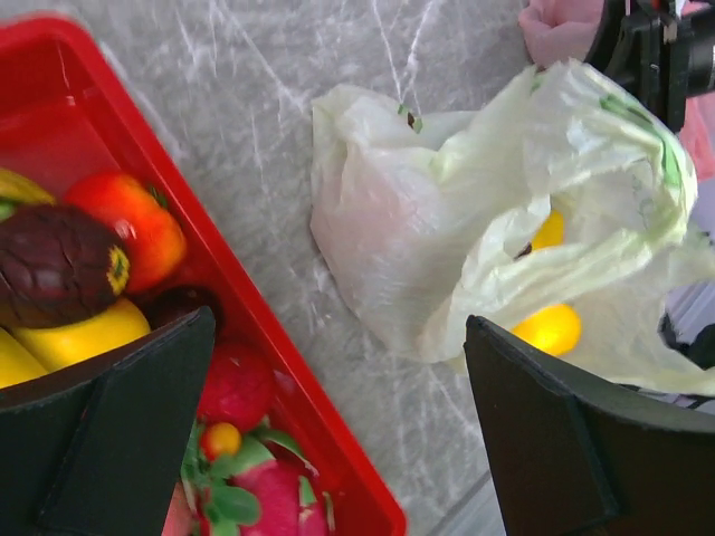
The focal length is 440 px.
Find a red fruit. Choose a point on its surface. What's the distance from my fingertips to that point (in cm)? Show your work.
Where the fingertips would meet: at (338, 322), depth ~ 14.9 cm
Red fruit: at (239, 388), depth ~ 29.6 cm
Ahead = object depth - fingertip depth = 29.6 - 14.9 = 14.7 cm
Right of the fingertips ~ -7.3 cm
Down from the fingertips ~ 6.2 cm
Distance = sqrt(ahead**2 + right**2 + down**2) = sqrt(14.7**2 + (-7.3)**2 + 6.2**2) = 17.5 cm
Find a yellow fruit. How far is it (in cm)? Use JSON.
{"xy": [63, 346], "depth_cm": 24.5}
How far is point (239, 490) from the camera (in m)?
0.285
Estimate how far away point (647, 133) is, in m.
0.199
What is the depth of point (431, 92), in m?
0.473
